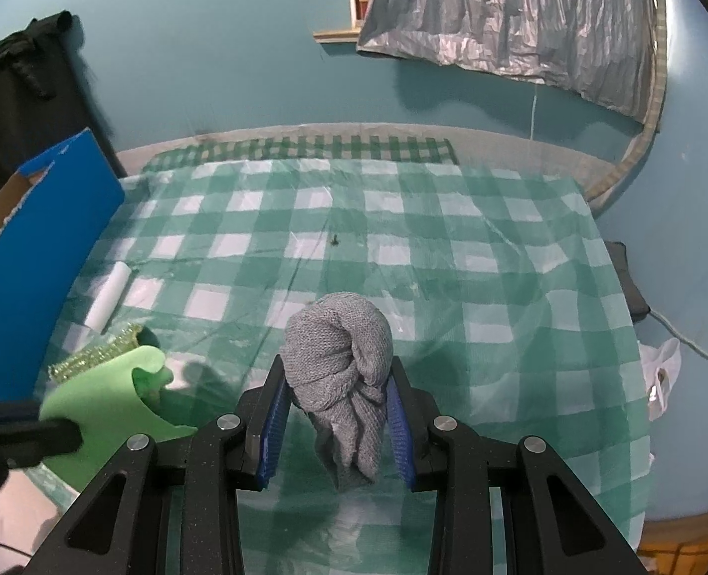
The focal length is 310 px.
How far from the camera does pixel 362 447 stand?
9.8cm

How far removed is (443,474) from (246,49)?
1.044 meters

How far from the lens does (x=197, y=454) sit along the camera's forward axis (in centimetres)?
6.1

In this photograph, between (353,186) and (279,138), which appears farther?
(279,138)

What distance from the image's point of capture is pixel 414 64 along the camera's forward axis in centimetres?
70.3

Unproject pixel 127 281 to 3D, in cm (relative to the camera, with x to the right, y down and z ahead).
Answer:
(-20.8, -0.6, 22.8)

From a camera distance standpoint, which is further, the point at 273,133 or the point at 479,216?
the point at 273,133

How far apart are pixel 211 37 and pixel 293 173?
0.820 metres

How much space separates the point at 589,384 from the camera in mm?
162

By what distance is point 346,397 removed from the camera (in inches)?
3.81

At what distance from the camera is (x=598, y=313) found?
0.616 feet

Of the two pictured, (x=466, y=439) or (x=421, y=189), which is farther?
(x=421, y=189)

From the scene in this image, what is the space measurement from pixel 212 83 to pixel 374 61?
53.3 centimetres

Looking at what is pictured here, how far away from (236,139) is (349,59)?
497 millimetres

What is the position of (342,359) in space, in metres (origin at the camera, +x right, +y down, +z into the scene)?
(-0.004, 0.024, 0.099)

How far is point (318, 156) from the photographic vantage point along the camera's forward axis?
34.45 inches

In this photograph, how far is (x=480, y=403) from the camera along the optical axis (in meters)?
0.165
